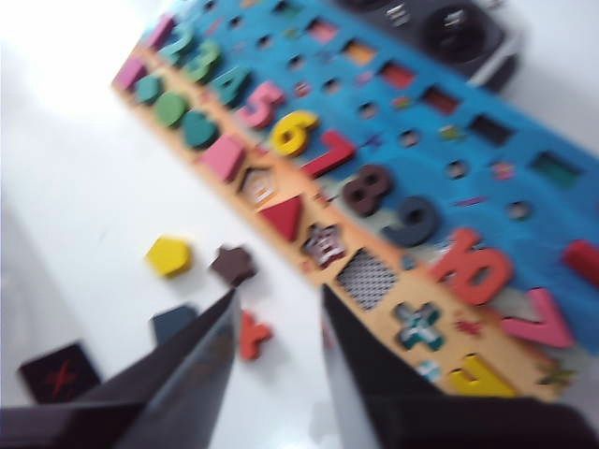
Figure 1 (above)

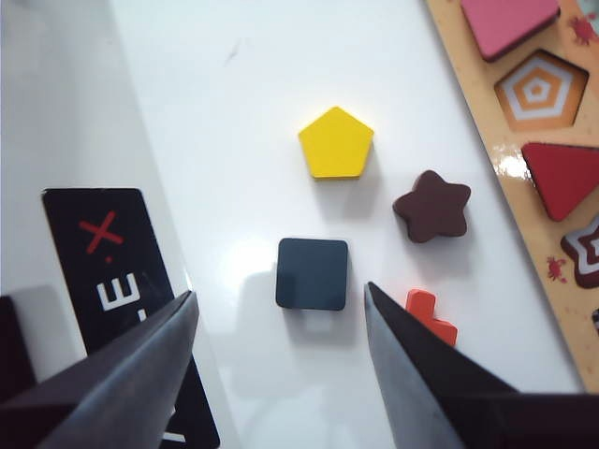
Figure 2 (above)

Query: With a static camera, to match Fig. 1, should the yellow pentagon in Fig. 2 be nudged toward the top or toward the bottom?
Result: toward the bottom
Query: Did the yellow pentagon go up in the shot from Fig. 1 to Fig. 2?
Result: yes
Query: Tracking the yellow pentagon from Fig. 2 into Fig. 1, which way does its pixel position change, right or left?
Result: left
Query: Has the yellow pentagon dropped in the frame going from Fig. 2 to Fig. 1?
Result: yes
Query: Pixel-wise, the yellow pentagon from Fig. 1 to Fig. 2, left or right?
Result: right
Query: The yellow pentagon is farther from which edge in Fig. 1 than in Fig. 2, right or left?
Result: right
